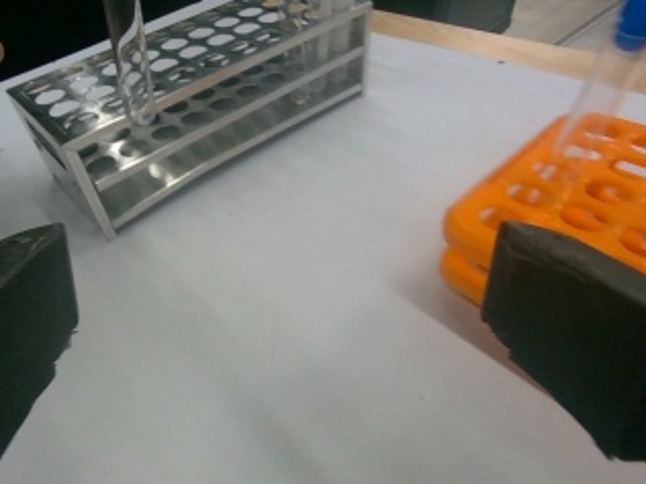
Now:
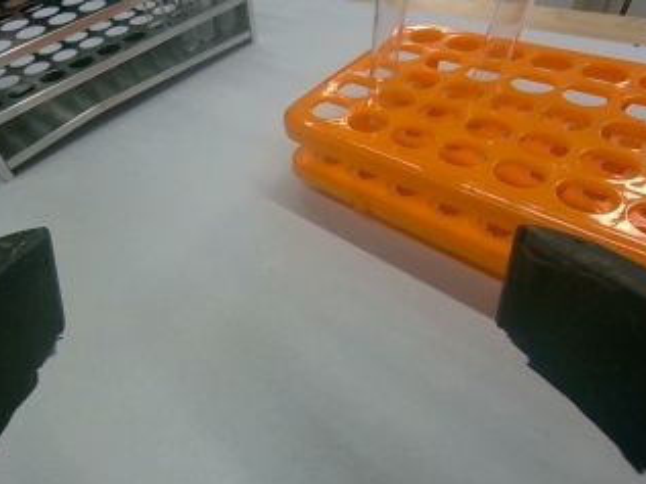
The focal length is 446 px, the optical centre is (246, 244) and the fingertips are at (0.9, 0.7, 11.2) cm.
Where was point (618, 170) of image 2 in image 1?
out of view
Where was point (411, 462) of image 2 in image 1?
out of view
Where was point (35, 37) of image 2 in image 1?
[158, 95]
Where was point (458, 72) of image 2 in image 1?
out of view
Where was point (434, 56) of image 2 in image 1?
[623, 157]
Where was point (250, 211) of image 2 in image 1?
[384, 311]
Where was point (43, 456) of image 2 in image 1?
out of view
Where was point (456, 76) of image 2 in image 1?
out of view
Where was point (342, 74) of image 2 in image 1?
[513, 170]
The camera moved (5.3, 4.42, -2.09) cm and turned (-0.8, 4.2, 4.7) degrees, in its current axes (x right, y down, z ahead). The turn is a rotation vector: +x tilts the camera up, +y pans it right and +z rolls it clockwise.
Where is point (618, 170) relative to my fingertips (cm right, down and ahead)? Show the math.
Match in image 1: out of view, so can't triangulate
Depth ≈ 16.7 cm
Right of the camera ≈ 14.1 cm
Down from the camera ≈ -2.8 cm
Offset = (right, down, depth) - fingertips = (14.1, -2.8, 16.7) - (0.9, 0.7, 11.2) = (13.2, -3.5, 5.5) cm
Between the fingers? no
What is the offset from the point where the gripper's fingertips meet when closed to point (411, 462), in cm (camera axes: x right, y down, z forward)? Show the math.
Match in image 1: out of view, so can't triangulate
Depth ≈ 14.9 cm
Right of the camera = (x - centre x) * depth / focal length = (411 - 246) * 14.9 / 446 = 5.5 cm
Down from the camera = (y - centre y) * depth / focal length = (462 - 244) * 14.9 / 446 = 7.3 cm
Offset = (right, down, depth) - fingertips = (5.5, 7.3, 14.9) - (0.9, 0.7, 11.2) = (4.6, 6.6, 3.7) cm
Between the fingers? no
